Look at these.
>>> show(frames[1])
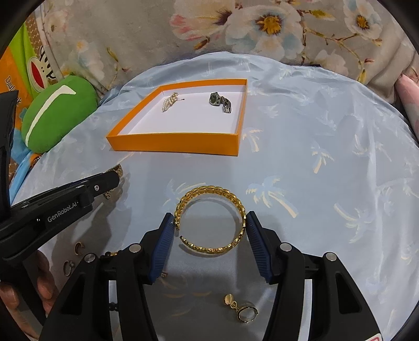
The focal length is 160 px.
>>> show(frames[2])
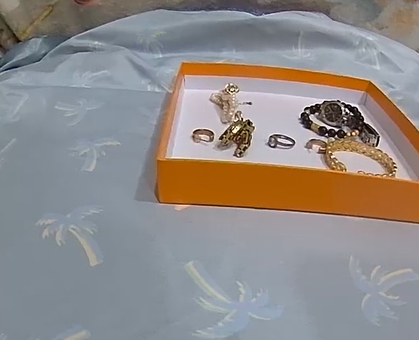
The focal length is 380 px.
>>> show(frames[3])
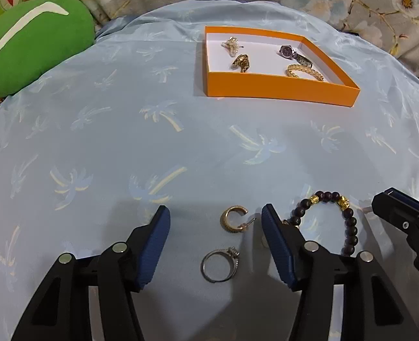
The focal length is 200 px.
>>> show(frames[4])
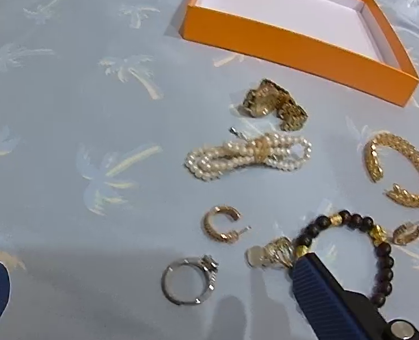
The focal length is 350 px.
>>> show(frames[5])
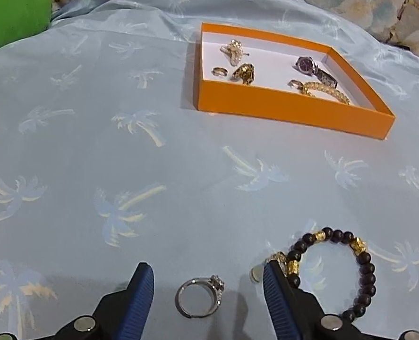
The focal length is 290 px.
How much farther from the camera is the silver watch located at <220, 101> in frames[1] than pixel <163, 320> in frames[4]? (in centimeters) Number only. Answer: 14.8
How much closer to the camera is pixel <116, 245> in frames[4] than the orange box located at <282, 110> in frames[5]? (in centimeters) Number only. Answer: 11.3
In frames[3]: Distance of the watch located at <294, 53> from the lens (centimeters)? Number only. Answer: 28.1
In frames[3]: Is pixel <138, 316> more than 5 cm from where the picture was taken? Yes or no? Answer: yes
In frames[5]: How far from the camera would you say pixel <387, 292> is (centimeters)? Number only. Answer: 14.3
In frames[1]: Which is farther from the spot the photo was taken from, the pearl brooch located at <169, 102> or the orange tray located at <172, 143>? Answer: pearl brooch
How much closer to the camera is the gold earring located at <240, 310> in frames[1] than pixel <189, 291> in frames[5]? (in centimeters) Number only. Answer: 4.6
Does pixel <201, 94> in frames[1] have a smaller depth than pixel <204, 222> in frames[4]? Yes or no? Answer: no
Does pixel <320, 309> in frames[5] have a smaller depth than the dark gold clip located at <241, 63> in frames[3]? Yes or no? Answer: yes
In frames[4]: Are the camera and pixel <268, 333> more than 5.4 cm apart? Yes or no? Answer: yes
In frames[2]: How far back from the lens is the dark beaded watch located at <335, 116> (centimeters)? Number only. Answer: 34.3
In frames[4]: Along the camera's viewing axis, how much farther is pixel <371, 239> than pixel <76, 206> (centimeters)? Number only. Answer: 2.4
